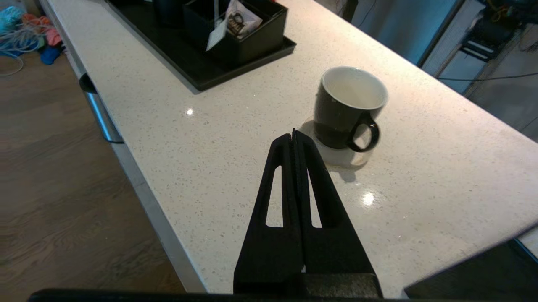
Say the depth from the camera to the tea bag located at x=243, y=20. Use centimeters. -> Approximately 47.4cm
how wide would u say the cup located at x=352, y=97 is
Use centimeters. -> Approximately 8.3cm
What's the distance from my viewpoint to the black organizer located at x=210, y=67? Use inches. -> Approximately 19.6in
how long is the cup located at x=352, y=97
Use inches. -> Approximately 4.6in
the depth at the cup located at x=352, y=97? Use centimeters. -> Approximately 40.9cm
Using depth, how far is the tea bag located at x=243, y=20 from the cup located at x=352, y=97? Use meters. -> Approximately 0.234m
